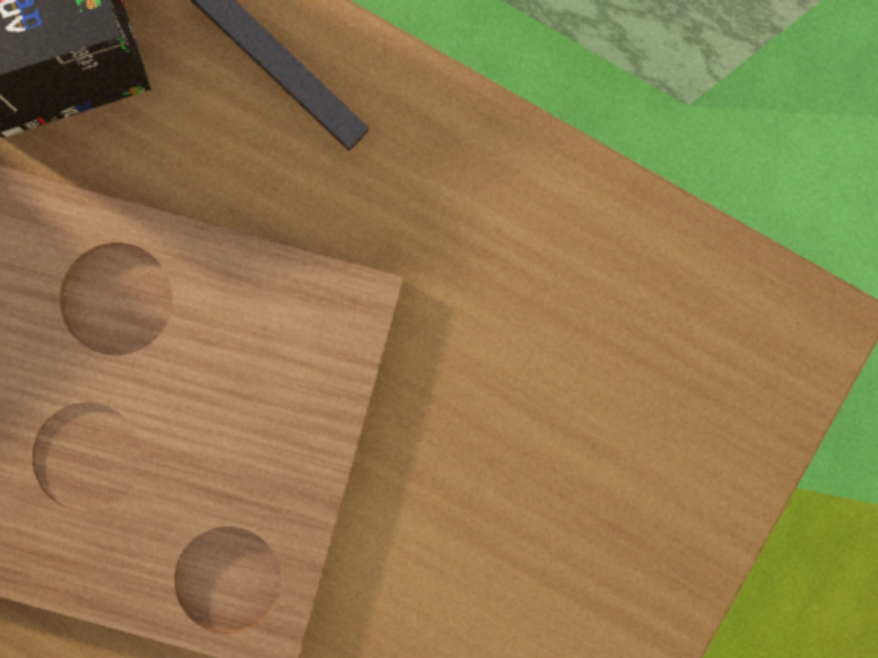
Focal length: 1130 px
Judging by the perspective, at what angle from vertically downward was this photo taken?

7 degrees.

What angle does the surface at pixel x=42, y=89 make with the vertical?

0 degrees.

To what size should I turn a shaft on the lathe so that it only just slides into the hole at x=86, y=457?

4.1 cm.

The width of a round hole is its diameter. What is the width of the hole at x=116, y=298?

4.3 cm.

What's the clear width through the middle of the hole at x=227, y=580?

4.0 cm.

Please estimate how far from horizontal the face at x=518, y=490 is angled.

0 degrees.

